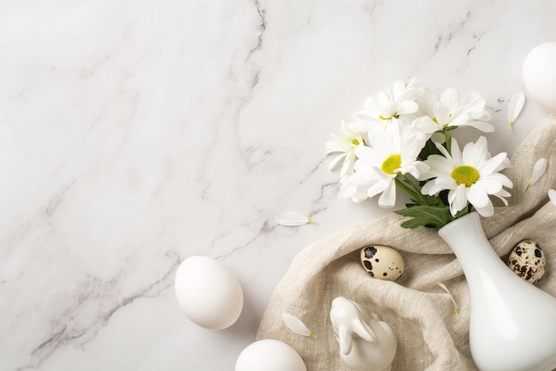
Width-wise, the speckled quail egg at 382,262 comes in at 1.0 in.
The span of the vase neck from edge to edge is 1.0 in.
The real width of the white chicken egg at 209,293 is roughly 1.7 in.
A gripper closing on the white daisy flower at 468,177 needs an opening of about 2.5 in.
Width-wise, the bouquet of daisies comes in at 5.1 in.
